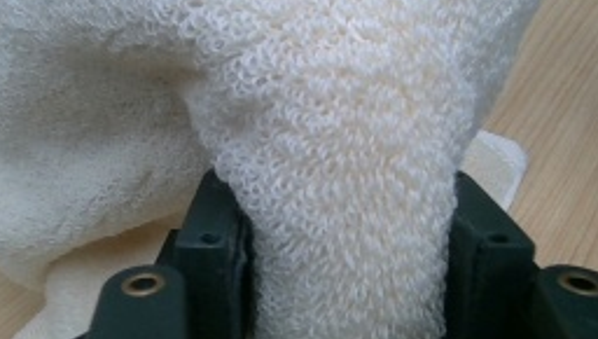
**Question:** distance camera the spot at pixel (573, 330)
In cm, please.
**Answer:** 6.1 centimetres

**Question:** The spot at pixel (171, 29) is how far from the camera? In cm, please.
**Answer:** 8.0 centimetres

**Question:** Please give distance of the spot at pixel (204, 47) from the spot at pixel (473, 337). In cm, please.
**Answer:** 6.1 centimetres

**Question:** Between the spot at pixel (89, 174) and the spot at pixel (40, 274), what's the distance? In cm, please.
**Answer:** 6.9 centimetres

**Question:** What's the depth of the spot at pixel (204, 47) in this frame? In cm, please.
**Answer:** 8.0 centimetres

